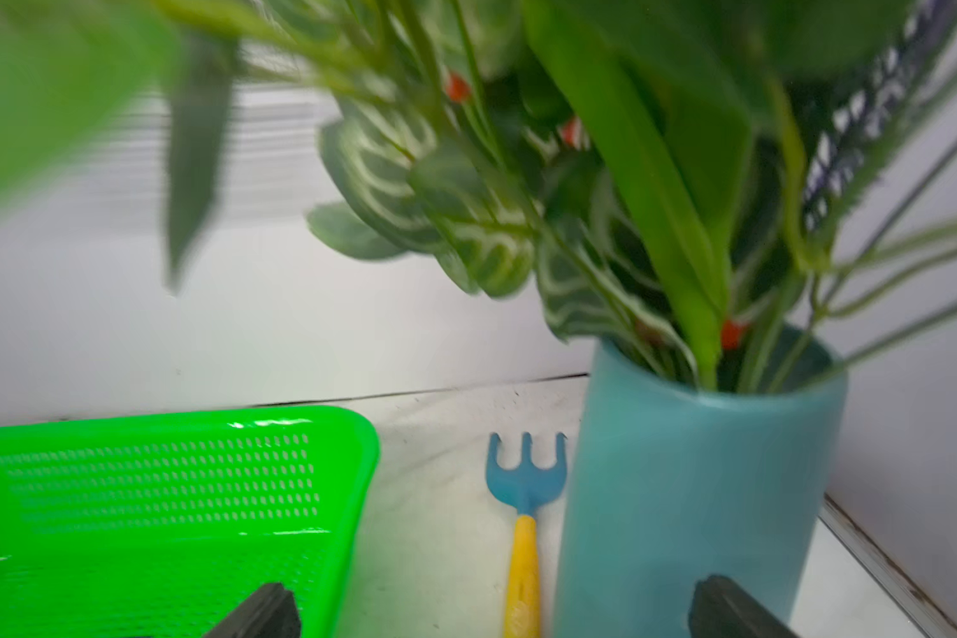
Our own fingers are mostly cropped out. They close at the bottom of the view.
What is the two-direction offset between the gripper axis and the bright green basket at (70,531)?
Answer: left 345 mm and down 184 mm
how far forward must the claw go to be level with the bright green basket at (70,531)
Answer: 189 mm
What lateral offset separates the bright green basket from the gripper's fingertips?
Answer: left 345 mm
